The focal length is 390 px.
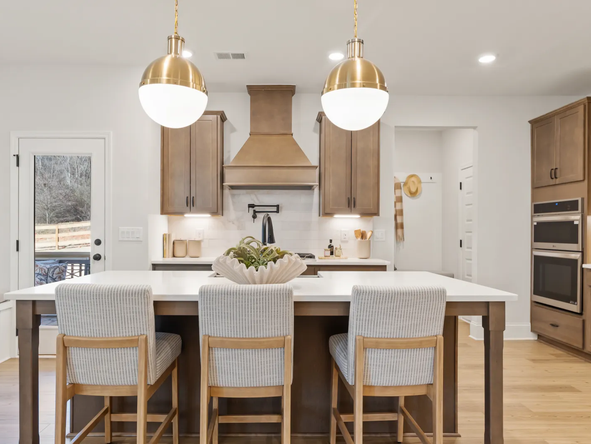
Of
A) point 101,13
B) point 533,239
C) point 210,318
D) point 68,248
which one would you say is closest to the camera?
point 210,318

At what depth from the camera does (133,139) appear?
145 inches

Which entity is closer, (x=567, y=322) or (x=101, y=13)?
(x=101, y=13)

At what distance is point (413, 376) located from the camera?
1716 mm

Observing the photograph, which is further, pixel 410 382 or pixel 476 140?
pixel 476 140

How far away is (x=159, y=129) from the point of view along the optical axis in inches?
150

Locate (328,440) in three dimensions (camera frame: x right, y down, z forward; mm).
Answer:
(180, 1202, 2175)

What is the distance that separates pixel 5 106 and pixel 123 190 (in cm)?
139

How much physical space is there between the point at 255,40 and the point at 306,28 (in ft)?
1.43

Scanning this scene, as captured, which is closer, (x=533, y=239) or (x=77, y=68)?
(x=77, y=68)

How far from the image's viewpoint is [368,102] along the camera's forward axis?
1.75 meters

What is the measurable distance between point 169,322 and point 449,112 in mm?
3850

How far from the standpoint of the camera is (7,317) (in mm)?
3569

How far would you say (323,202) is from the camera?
414 centimetres

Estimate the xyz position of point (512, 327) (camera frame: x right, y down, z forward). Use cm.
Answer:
(241, 117, 446)

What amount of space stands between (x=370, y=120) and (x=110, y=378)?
5.31ft

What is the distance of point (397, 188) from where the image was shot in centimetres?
613

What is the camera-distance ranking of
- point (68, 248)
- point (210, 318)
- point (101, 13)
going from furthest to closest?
point (68, 248)
point (101, 13)
point (210, 318)

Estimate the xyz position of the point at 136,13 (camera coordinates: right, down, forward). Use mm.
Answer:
(-1125, -1467, 2738)

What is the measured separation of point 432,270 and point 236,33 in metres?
4.66

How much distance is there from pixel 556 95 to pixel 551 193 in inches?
47.3

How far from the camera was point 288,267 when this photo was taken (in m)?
1.88

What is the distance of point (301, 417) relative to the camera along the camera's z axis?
2200mm
